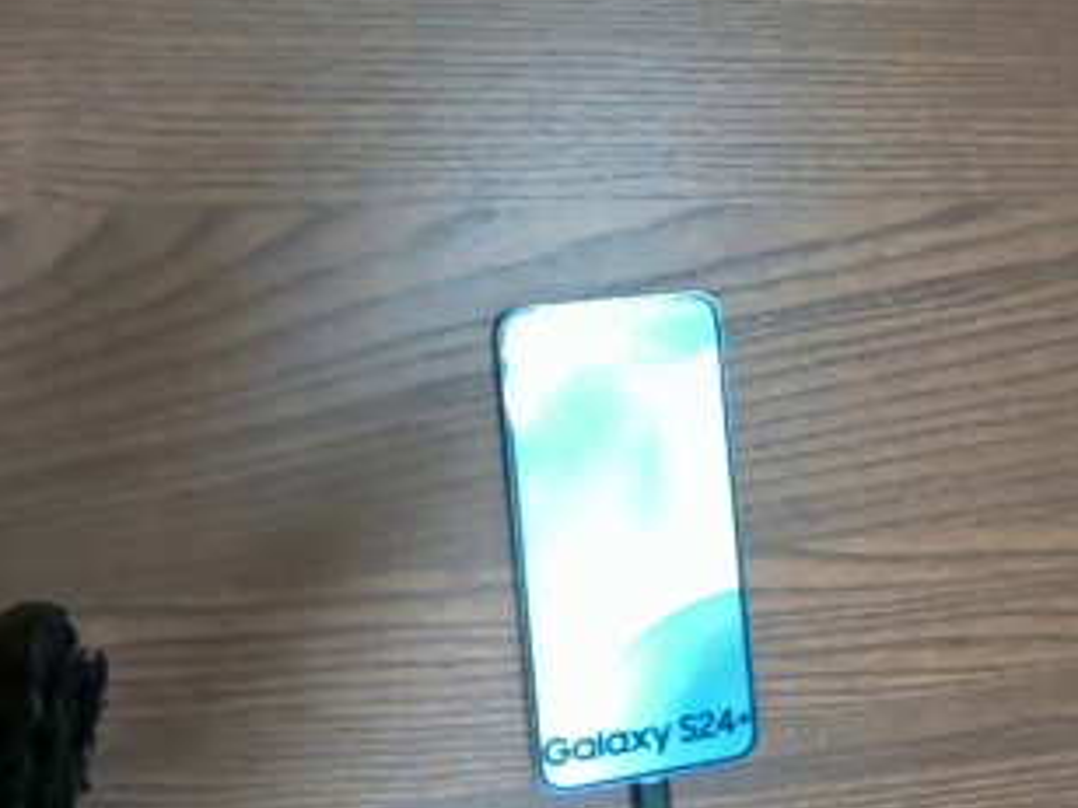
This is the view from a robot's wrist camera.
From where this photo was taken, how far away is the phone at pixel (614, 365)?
37.8 cm
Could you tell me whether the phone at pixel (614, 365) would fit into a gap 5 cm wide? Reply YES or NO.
NO
